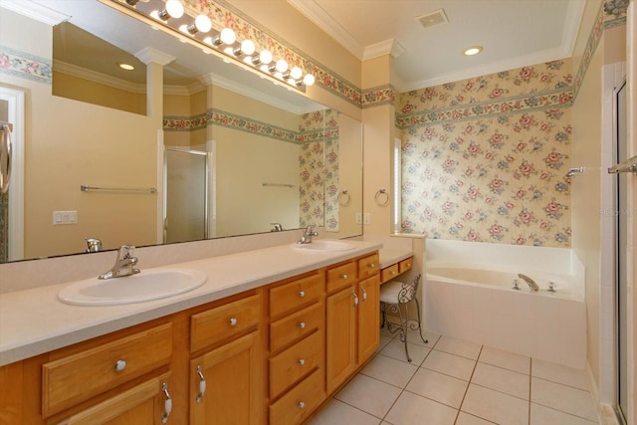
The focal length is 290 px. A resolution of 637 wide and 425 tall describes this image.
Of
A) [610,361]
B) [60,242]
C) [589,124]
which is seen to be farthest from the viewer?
[589,124]

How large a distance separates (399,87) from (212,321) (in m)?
3.32

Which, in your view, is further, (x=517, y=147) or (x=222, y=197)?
(x=517, y=147)

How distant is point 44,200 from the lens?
1.06 m

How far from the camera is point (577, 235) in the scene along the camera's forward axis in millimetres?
2414

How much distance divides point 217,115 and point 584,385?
285cm

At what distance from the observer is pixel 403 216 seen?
352 cm

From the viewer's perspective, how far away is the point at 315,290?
4.88 feet

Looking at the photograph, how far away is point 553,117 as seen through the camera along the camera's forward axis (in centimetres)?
274

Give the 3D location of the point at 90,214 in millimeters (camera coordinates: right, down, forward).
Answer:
(-918, 8, 1167)

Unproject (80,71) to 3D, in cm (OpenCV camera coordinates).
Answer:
(-94, -56, 115)

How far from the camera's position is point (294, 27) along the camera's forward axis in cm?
215

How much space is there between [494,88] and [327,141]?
1.93 meters

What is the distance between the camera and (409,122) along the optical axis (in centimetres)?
348

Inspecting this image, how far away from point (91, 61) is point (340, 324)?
1.73m

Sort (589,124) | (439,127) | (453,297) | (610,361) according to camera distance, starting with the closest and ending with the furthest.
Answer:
(610,361)
(589,124)
(453,297)
(439,127)

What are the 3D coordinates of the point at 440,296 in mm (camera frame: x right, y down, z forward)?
(1093, 749, 2604)

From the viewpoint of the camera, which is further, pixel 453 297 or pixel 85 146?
pixel 453 297

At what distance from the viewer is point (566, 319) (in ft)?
6.94

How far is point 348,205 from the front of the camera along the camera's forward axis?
2758mm

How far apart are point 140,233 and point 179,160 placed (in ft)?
1.34

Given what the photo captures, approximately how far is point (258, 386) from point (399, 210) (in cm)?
272

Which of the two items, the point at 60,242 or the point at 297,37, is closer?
the point at 60,242
